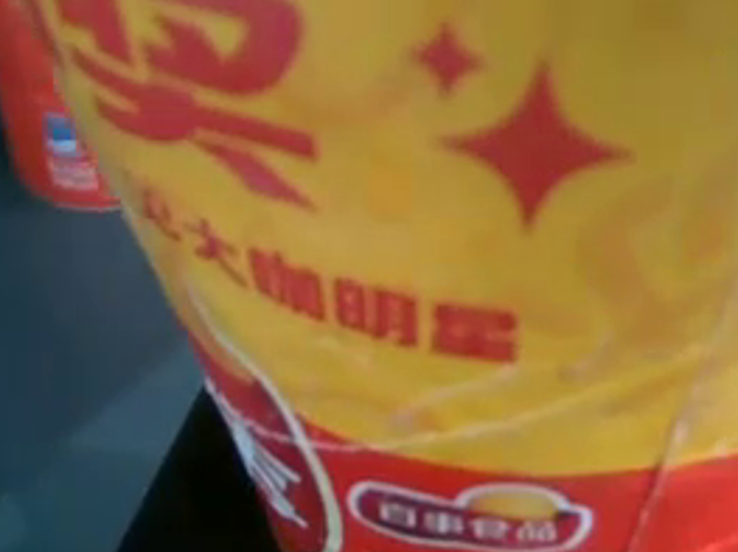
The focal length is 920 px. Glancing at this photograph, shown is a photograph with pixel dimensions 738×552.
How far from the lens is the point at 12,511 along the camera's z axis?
0.801ft

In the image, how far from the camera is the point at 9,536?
0.240 meters

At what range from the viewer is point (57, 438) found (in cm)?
26.0

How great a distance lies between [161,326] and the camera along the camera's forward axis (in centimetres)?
29.1
